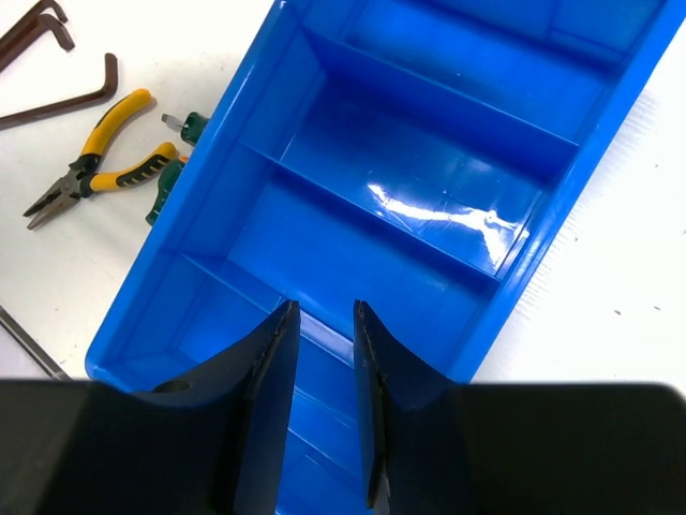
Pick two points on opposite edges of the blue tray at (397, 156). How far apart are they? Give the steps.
Actual size ≈ 19.7 cm
Edges: (221, 102), (526, 282)
Size in pixels = sqrt((526 - 221)^2 + (282 - 102)^2) = 354 px
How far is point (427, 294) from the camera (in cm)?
28.9
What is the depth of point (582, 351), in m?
0.266
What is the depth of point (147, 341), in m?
0.291
